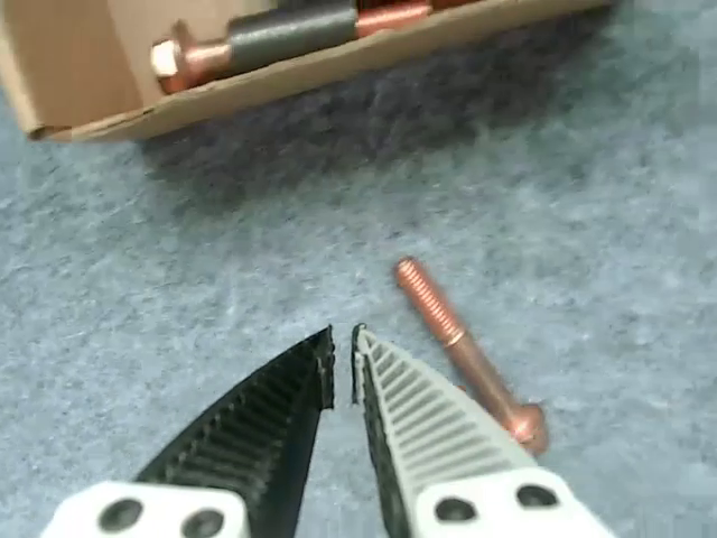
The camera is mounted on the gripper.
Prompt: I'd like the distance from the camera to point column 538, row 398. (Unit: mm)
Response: 170 mm.

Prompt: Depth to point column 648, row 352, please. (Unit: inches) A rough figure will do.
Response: 6 in or so.

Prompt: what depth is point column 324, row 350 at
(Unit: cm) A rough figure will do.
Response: I'd estimate 12 cm.

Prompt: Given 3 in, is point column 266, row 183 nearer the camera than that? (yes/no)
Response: no

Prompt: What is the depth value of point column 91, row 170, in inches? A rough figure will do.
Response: 6 in or so.

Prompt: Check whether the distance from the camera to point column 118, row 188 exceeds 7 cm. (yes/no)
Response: yes

